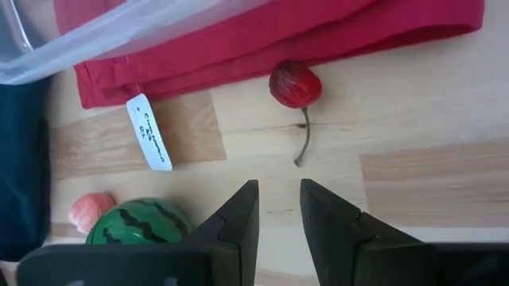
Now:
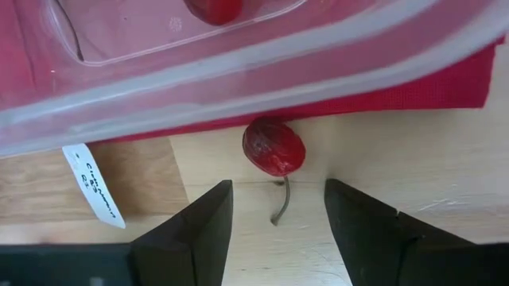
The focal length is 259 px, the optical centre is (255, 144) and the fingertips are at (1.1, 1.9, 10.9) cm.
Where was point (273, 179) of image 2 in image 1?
[296, 121]
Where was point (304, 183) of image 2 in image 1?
[325, 125]
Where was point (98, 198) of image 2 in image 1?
[151, 145]
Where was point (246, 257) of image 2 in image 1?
[272, 199]
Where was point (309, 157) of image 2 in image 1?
[329, 99]
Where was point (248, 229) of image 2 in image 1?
[274, 172]
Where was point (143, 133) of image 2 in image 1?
[189, 87]
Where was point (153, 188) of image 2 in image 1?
[196, 137]
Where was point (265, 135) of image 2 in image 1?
[285, 70]
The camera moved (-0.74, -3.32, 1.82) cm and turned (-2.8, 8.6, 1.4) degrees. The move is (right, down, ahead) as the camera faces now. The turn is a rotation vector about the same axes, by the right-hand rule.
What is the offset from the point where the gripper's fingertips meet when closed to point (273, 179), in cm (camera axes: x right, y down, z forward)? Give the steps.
In image 1: (296, 121)
Lens distortion: small
With the camera's turn undone = (296, 121) rotated by (2.8, -8.6, -1.4) degrees = (256, 108)
Parallax in y = 108 - 179 = -71 px
Pixels from centre = 108 - 144 = -36 px
Depth = (focal length × move down - pixels from centre × move ahead) / parallax = (259 × (-3.32) - (-36) × 1.82) / (-71) = (-859.88 - (-65.52)) / (-71) = -794.36 / (-71) = 11.2 cm
Right of the camera = (x - centre x) × depth / focal length = (273 - 255) × 11.2 / 259 = 0.8 cm
Down from the camera = (y - centre y) × depth / focal length = (179 - 144) × 11.2 / 259 = 1.5 cm
Offset = (right, down, depth) - fingertips = (0.8, 1.5, 11.2) - (1.1, 1.9, 10.9) = (-0.3, -0.4, 0.3) cm
If I closed now, would that point be between the fingertips? yes
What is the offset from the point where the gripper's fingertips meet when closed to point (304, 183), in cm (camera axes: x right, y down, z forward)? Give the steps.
In image 1: (325, 125)
Lens distortion: small
With the camera's turn undone = (325, 125) rotated by (2.8, -8.6, -1.4) degrees = (284, 112)
Parallax in y = 112 - 183 = -71 px
Pixels from centre = 112 - 144 = -32 px
Depth = (focal length × move down - pixels from centre × move ahead) / parallax = (259 × (-3.32) - (-32) × 1.82) / (-71) = (-859.88 - (-58.24)) / (-71) = -801.64 / (-71) = 11.3 cm
Right of the camera = (x - centre x) × depth / focal length = (304 - 255) × 11.3 / 259 = 2.1 cm
Down from the camera = (y - centre y) × depth / focal length = (183 - 144) × 11.3 / 259 = 1.7 cm
Offset = (right, down, depth) - fingertips = (2.1, 1.7, 11.3) - (1.1, 1.9, 10.9) = (1.0, -0.2, 0.4) cm
If I closed now, would that point be between the fingertips? yes
